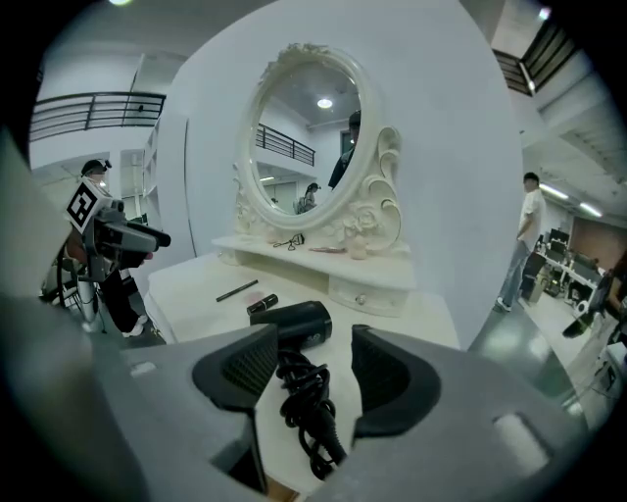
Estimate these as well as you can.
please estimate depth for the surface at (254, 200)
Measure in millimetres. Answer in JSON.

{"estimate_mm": 547}

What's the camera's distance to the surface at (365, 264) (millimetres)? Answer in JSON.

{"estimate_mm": 337}

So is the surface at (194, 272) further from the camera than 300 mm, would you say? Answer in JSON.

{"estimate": true}

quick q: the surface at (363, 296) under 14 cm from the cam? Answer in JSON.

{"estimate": false}

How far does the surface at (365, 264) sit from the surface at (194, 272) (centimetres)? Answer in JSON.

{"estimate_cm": 61.0}

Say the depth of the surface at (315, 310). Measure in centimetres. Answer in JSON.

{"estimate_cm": 22.2}

